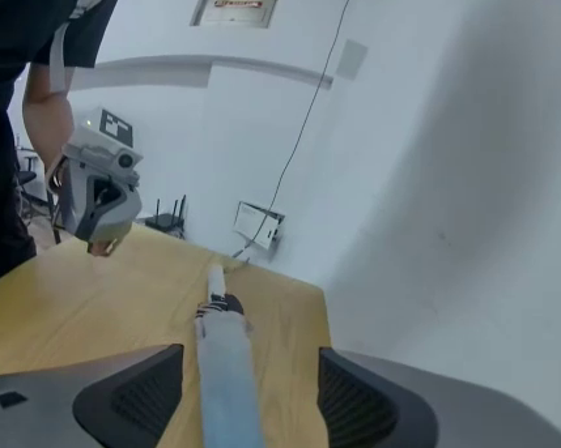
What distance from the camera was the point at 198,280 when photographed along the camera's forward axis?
0.349 metres

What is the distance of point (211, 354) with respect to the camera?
0.177m

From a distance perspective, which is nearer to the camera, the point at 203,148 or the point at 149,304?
the point at 149,304

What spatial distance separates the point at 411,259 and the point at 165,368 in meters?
0.265

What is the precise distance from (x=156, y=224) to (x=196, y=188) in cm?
34.2

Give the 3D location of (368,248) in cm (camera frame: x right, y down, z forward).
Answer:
(15.4, 4.0, 33.8)

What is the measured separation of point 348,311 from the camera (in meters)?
0.315

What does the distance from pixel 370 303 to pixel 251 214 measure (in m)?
0.957

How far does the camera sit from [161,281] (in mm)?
307

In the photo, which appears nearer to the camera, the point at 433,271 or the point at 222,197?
the point at 433,271

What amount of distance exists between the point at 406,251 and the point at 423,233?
3.3cm

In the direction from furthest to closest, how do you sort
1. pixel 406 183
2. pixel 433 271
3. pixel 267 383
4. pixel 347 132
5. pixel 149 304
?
pixel 347 132, pixel 406 183, pixel 149 304, pixel 267 383, pixel 433 271

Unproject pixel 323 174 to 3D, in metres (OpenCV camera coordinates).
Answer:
(0.200, -0.230, 0.919)

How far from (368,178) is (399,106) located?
6.58 inches

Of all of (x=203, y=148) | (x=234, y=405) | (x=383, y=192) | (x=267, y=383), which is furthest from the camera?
(x=203, y=148)

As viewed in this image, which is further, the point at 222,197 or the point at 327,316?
the point at 222,197

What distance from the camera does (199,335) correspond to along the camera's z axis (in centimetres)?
20.3

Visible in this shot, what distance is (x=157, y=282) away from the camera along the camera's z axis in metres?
0.302

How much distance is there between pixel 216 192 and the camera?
1.174 m

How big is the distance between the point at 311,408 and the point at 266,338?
12.3cm

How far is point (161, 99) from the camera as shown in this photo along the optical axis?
1.077 meters

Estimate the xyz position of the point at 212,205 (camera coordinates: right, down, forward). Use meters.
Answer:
(-0.424, -0.123, 1.203)

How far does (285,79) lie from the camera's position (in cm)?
94.9
